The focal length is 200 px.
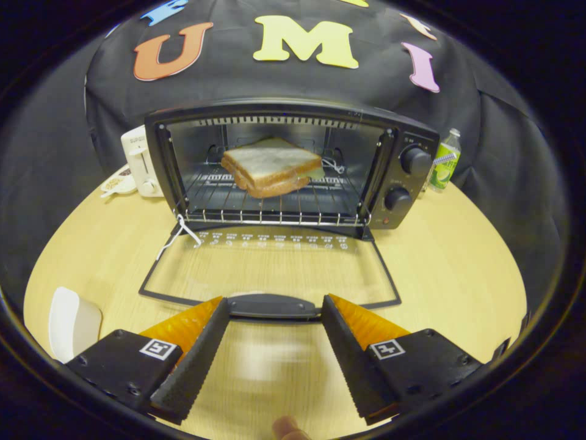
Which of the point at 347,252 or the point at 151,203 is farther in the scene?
the point at 151,203

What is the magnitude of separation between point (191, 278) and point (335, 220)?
200 mm

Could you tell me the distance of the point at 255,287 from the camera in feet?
0.679

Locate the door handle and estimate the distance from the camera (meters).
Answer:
(274, 307), 0.142 meters

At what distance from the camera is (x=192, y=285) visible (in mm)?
198

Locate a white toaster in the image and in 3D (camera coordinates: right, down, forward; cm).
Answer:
[142,161], at (-26.3, -12.4, 26.7)

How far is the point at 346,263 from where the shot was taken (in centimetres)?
24.4

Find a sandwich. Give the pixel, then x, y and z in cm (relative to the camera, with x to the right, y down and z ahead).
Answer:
(271, 166), at (-2.4, -7.3, 22.8)

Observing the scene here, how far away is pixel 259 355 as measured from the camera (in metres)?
0.145

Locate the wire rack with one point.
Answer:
(271, 205)

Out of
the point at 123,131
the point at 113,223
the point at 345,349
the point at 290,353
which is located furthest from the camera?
the point at 123,131

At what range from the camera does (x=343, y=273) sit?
231 mm

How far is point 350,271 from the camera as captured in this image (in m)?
0.234

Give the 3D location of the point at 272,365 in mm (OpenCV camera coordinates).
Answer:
(-15, 153, 137)

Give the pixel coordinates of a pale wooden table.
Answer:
[448,269]

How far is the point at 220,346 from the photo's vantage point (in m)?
0.146

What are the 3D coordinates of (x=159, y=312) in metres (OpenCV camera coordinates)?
(-0.146, 0.117, 0.161)

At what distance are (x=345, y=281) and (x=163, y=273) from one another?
22.5 cm

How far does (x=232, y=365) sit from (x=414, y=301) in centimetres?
22.4

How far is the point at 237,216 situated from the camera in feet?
0.815

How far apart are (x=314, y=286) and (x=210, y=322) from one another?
138 mm

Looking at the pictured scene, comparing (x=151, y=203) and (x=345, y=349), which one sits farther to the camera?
(x=151, y=203)

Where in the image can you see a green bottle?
(444, 161)
